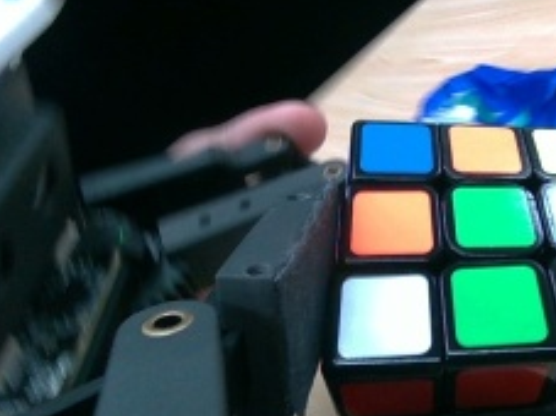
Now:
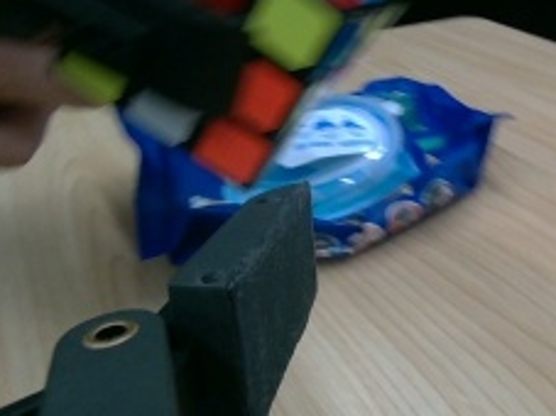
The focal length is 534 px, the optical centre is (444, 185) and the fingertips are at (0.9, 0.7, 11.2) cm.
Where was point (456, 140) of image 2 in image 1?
[545, 111]
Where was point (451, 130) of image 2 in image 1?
[532, 103]
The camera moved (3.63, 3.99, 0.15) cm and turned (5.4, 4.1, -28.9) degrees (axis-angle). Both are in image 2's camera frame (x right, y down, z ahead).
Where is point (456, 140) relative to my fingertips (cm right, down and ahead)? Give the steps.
Match in image 1: (545, 111)
Lens distortion: small
Corrected for the turn = (545, 111) rotated by (-5.4, -4.1, 28.9) degrees = (517, 208)
Shift in y = 208 - 140 = 68 px
Pixels from centre = 208 - 185 = 23 px
Depth = (focal length · move down - pixels from centre · move ahead) / shift = (534 · 3.99 - 23 · 0.15) / 68 = (2130.66 - 3.45) / 68 = 2127.21 / 68 = 31.3 cm
Right of the camera = (x - centre x) · depth / focal length = (456 - 444) · 31.3 / 534 = 0.7 cm
Down from the camera = (y - centre y) · depth / focal length = (140 - 185) · 31.3 / 534 = -2.6 cm
From the fingertips = (right, down, depth) - fingertips = (0.7, -2.6, 31.3) - (0.9, 0.7, 11.2) = (-0.2, -3.3, 20.1) cm
Would closing now pinch that exact spot? no
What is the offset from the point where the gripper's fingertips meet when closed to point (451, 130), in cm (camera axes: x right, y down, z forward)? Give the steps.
Match in image 1: (532, 103)
Lens distortion: small
Corrected for the turn = (532, 103) rotated by (-5.4, -4.1, 28.9) degrees = (510, 195)
Shift in y = 195 - 130 = 65 px
Pixels from centre = 195 - 185 = 10 px
Depth = (focal length · move down - pixels from centre · move ahead) / shift = (534 · 3.99 - 10 · 0.15) / 65 = (2130.66 - 1.5) / 65 = 2129.16 / 65 = 32.8 cm
Right of the camera = (x - centre x) · depth / focal length = (451 - 444) · 32.8 / 534 = 0.4 cm
Down from the camera = (y - centre y) · depth / focal length = (130 - 185) · 32.8 / 534 = -3.4 cm
From the fingertips = (right, down, depth) - fingertips = (0.4, -3.4, 32.8) - (0.9, 0.7, 11.2) = (-0.5, -4.1, 21.6) cm
Would closing now pinch that exact spot? no
